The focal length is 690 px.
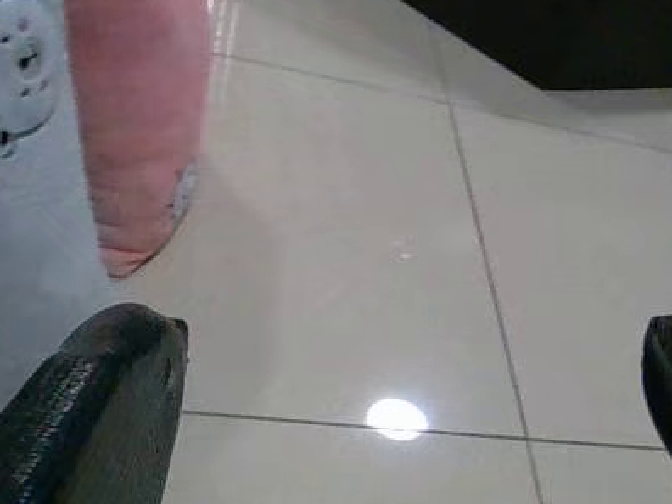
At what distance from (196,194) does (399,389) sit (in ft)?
1.025

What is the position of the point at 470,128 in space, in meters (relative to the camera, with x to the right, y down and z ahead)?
(0.190, -0.173, 0.967)

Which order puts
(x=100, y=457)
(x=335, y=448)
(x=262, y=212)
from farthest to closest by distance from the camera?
(x=262, y=212)
(x=335, y=448)
(x=100, y=457)

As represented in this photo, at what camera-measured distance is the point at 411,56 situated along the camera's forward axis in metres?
1.046

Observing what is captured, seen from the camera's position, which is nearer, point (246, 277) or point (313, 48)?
point (246, 277)

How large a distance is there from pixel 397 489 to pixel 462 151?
491 mm

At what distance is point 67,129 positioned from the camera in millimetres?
396

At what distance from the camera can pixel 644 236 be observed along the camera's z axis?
0.907 meters

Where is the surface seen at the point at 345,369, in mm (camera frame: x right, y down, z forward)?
(9, 117, 676)

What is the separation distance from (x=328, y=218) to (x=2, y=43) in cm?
49.8

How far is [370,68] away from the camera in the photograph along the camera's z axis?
3.264ft

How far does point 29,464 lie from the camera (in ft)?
0.202

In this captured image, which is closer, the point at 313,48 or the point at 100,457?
the point at 100,457

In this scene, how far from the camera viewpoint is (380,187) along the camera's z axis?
854 mm

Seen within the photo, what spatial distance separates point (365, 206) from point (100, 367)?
762mm

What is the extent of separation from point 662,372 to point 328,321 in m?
0.619

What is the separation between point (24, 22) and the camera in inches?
13.52

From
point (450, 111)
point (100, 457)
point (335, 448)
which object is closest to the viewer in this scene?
point (100, 457)

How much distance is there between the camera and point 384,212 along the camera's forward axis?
829mm

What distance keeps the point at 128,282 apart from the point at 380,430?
0.282 metres

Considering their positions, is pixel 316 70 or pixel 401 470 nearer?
pixel 401 470

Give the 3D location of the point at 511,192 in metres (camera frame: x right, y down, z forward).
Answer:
(0.232, -0.077, 0.903)

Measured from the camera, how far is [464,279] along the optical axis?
2.603 feet
